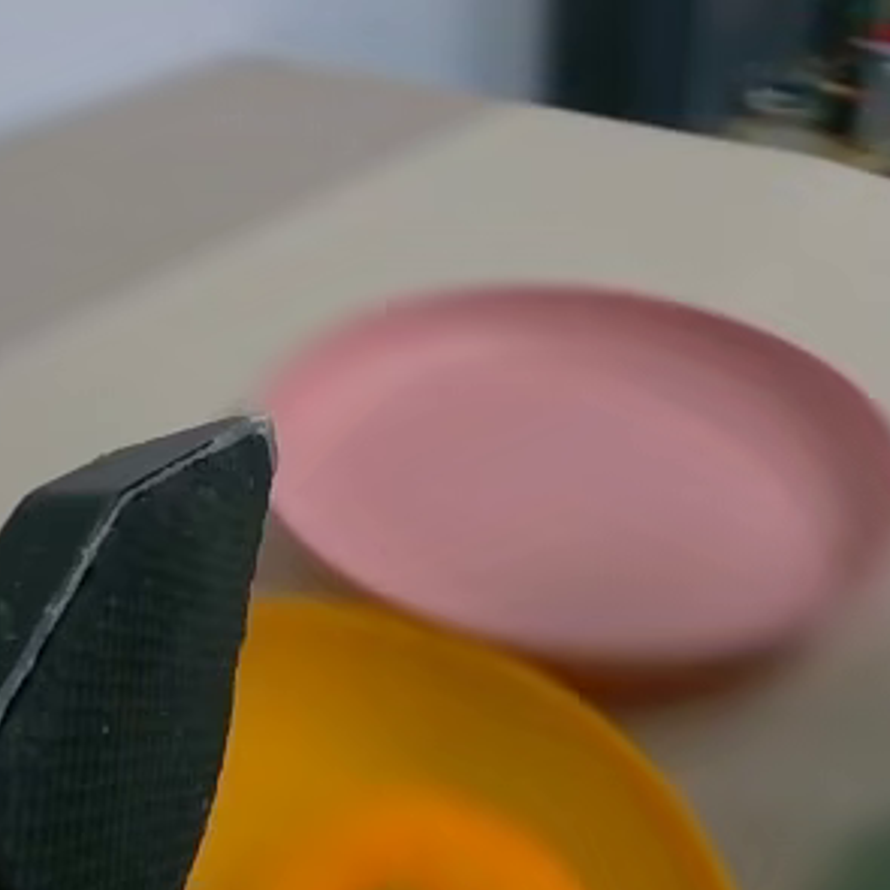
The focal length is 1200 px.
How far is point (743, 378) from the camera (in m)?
0.417
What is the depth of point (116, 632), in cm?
7.1
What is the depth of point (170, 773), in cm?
7.8
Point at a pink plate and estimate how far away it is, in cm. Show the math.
Location: (710, 538)
Opposite edges: (277, 383), (879, 560)
Size in pixels = sqrt((879 - 277)**2 + (560 - 383)**2) = 627 px
Physical size ~ 18.8 cm
Distance = focal length * physical size / size in pixels = 1200 * 18.8 / 627 = 36.0 cm
